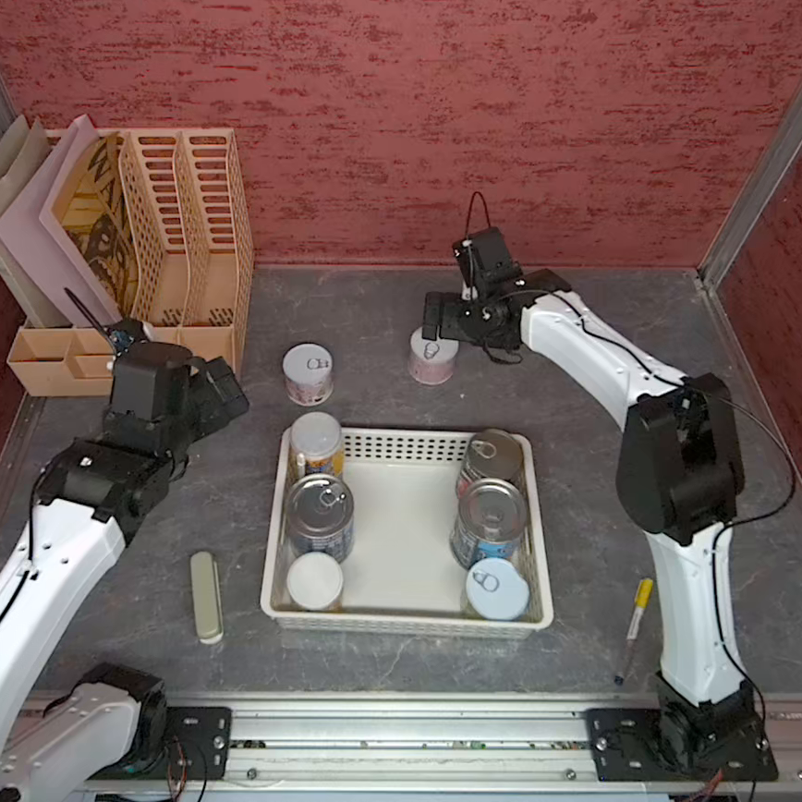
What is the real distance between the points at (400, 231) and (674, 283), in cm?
51.3
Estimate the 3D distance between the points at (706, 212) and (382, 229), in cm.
56.8
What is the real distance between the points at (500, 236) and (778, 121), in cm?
57.0
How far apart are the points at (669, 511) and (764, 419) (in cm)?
65.2
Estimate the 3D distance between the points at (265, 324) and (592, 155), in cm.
61.0
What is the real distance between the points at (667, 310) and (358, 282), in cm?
55.0
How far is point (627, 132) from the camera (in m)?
1.05
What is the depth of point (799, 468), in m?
1.04
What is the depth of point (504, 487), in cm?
84.0
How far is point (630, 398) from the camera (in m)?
0.59
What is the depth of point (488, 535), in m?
0.80
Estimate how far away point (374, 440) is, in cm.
93.5
